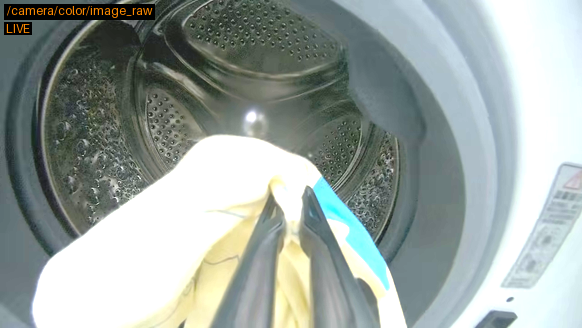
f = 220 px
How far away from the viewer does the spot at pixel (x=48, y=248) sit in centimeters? It's roughly 16.8cm from the lens.
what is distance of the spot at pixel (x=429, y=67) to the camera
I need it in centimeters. Somewhere near 7.6cm.
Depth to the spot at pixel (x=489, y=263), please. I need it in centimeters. Depth: 12.0cm.
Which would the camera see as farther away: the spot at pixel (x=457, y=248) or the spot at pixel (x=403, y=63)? I think the spot at pixel (x=457, y=248).
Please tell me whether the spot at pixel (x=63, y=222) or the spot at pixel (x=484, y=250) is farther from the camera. Looks like the spot at pixel (x=63, y=222).
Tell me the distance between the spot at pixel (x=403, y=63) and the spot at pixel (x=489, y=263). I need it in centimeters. It comes to 12.5cm.
